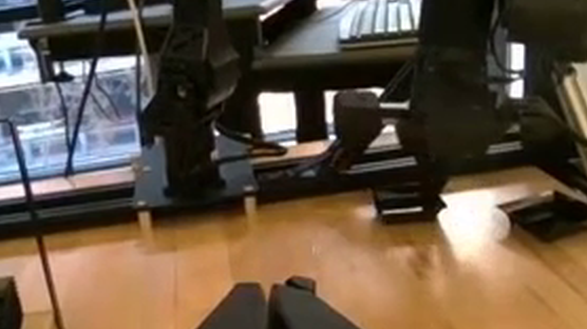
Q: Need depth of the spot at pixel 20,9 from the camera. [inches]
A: 117.6 in or so.
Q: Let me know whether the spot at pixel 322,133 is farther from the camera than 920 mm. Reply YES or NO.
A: YES.
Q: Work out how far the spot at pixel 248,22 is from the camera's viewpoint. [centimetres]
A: Somewhere near 109.8 cm.
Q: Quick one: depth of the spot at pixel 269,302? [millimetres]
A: It's roughly 96 mm from the lens.
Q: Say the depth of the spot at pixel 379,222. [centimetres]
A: Looks like 64.1 cm.
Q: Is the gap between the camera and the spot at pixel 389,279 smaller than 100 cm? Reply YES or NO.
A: YES.
